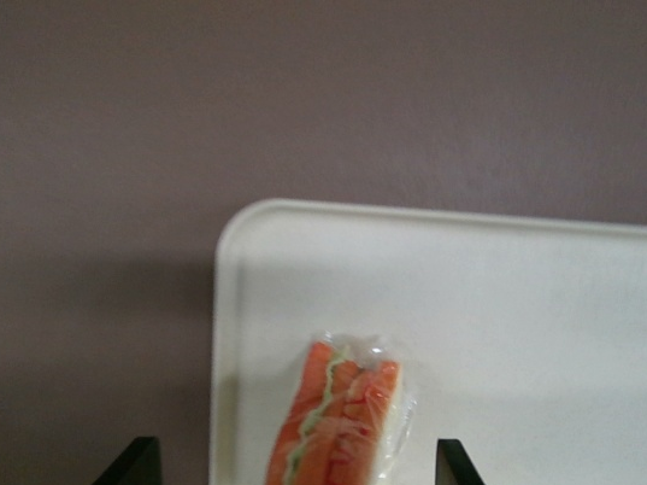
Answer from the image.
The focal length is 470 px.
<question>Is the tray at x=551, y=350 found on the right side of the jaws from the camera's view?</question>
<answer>Yes</answer>
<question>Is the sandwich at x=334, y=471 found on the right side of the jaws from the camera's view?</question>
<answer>Yes</answer>
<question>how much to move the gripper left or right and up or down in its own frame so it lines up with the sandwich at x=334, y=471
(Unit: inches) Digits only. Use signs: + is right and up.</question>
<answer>[0.4, -1.0]</answer>
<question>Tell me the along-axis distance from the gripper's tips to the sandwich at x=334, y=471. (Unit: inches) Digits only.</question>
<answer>1.1</answer>
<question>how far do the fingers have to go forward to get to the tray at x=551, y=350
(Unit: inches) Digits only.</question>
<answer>4.0</answer>
